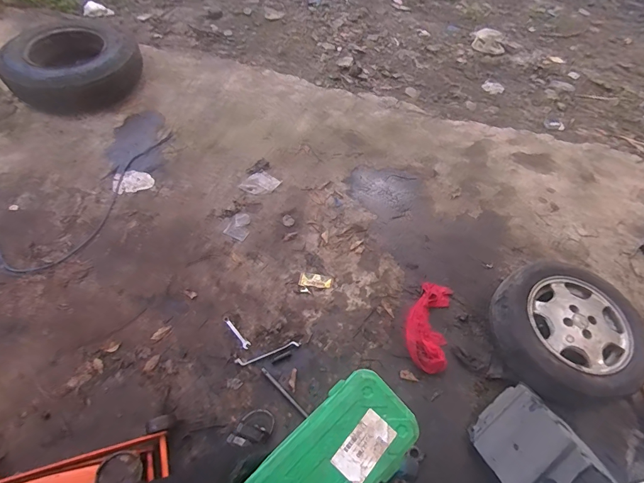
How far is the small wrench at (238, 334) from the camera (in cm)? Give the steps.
Edge pixels: (224, 320), (248, 348)
Real size across the view ≈ 14.6 cm
Apparent size = sqrt((248 - 224)^2 + (348 - 320)^2) = 37 px
Focal length ≈ 360 px
Distance = focal length * real size / apparent size = 360 * 14.6 / 37 = 142.1 cm
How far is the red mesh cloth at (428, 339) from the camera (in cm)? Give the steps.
Edge pixels: (431, 283), (424, 372)
Real size across the view ≈ 37.4 cm
Apparent size = sqrt((431 - 424)^2 + (372 - 283)^2) = 89 px
Distance = focal length * real size / apparent size = 360 * 37.4 / 89 = 151.3 cm
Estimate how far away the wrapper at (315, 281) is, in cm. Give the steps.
Edge pixels: (299, 279), (332, 283)
Real size across the view ≈ 14.8 cm
Apparent size = sqrt((332 - 299)^2 + (283 - 279)^2) = 33 px
Distance = focal length * real size / apparent size = 360 * 14.8 / 33 = 161.5 cm
